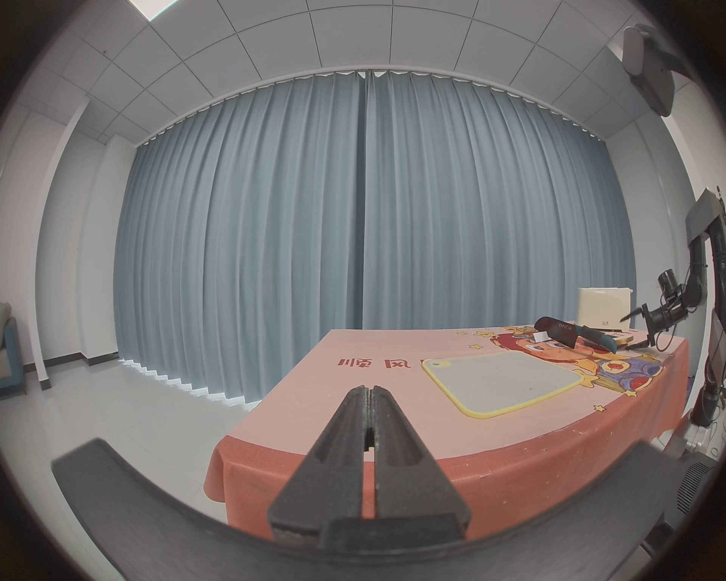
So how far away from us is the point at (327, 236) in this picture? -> roughly 118.7 cm
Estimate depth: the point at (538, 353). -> roughly 34.7 cm
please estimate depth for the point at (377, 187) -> roughly 117.1 cm
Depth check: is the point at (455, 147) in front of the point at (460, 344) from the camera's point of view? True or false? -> false
